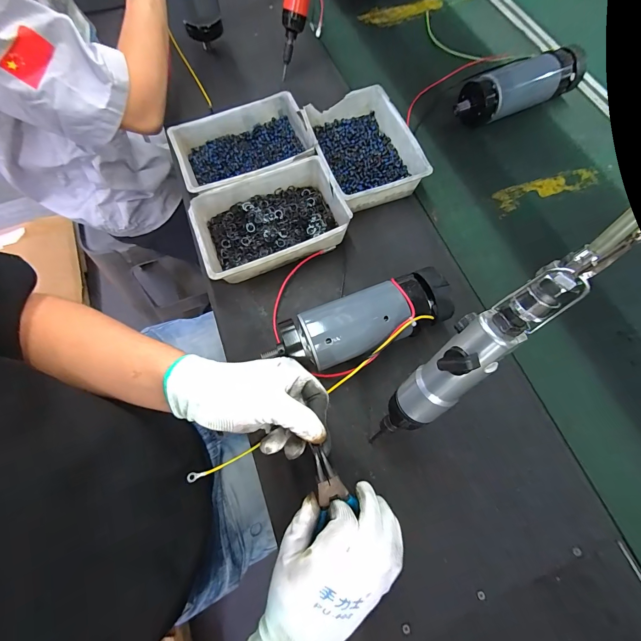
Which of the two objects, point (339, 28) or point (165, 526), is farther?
point (339, 28)

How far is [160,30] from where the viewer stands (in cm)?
49.7

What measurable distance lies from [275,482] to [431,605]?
0.198m

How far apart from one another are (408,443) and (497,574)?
14.8cm

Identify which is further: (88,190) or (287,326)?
(88,190)

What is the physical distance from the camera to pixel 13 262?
31.6 cm

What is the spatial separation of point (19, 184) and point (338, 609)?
893mm

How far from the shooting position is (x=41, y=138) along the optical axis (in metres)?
0.553

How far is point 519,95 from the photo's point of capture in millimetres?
559

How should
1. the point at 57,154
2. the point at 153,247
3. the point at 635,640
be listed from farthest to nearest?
the point at 153,247 > the point at 57,154 > the point at 635,640

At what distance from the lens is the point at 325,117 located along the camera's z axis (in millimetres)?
546

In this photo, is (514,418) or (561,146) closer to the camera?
(514,418)

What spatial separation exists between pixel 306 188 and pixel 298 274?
0.144 meters

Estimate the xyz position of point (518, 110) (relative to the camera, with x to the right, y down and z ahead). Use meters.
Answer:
(0.358, -0.379, 0.585)

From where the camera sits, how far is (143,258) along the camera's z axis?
2.911ft

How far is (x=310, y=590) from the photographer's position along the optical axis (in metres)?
0.264

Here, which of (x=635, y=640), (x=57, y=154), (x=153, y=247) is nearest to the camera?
(x=635, y=640)

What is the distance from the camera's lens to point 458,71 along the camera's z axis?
0.627m

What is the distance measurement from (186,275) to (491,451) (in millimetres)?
1362

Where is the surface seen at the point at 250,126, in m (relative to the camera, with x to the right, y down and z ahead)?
(-0.119, -0.332, 0.552)

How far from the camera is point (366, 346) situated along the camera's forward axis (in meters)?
0.378

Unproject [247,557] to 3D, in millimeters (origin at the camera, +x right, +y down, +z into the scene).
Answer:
(-110, 359, 490)

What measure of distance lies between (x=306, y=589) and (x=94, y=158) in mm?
717
